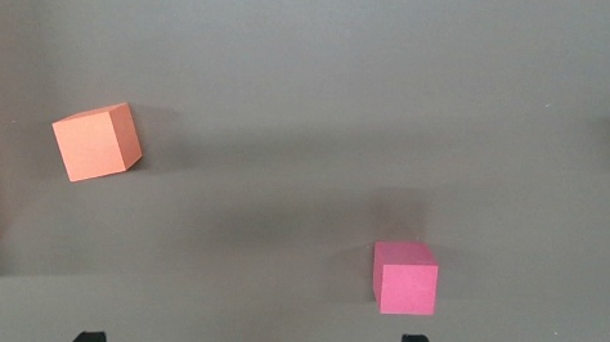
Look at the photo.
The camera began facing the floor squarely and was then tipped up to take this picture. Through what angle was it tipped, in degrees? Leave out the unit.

16

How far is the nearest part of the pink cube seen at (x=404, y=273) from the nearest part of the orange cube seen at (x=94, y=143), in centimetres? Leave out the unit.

27.7

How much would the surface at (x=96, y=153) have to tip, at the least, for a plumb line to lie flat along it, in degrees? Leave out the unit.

88

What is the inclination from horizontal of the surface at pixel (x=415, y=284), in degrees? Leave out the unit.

1

